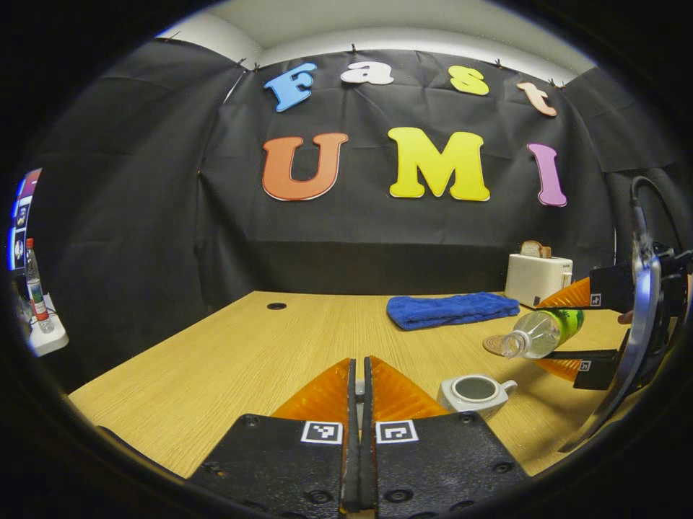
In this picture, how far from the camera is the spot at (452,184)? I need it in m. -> 0.652 m
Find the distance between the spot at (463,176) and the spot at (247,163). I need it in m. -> 0.753 m
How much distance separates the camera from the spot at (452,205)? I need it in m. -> 0.655 m
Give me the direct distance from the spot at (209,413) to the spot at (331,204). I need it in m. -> 0.670 m
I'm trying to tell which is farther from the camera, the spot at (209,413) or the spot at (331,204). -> The spot at (331,204)
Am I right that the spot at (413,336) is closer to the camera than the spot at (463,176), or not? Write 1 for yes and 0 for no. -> 1
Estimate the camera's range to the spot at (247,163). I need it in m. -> 0.721 m
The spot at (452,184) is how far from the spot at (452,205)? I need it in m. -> 0.079 m
